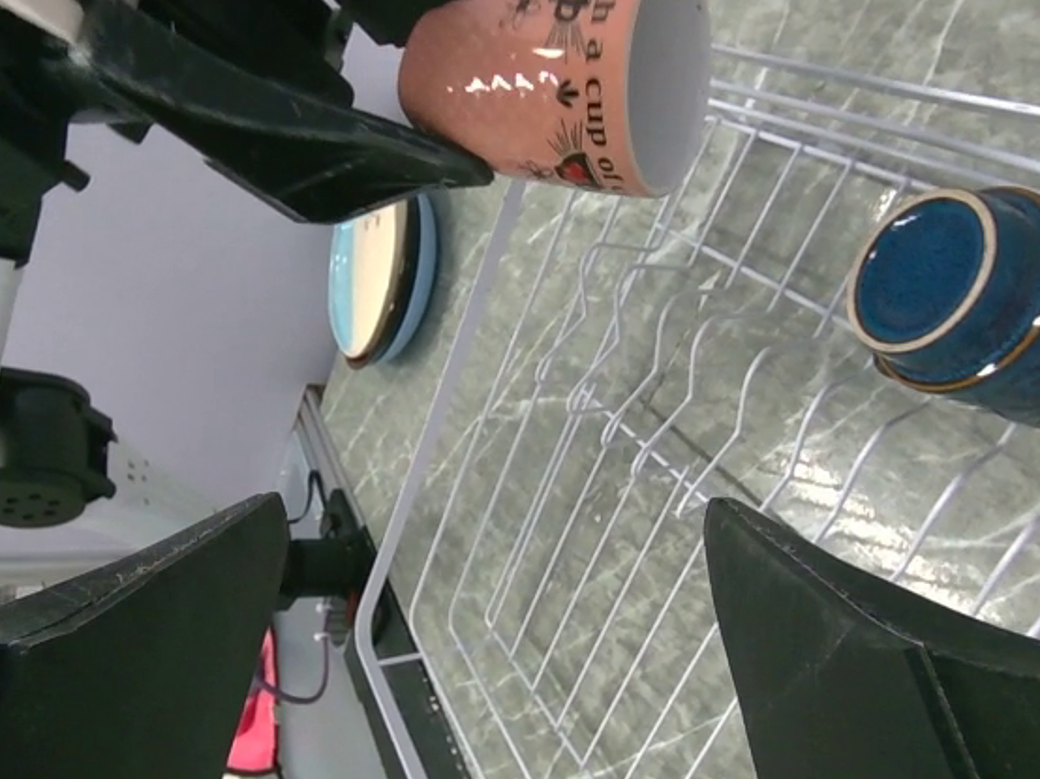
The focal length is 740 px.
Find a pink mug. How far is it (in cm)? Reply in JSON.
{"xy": [564, 77], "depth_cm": 20.1}
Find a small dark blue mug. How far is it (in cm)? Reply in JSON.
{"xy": [977, 286], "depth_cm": 19.8}
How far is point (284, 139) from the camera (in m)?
0.239
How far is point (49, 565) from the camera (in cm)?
90.0
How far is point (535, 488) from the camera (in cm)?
54.4
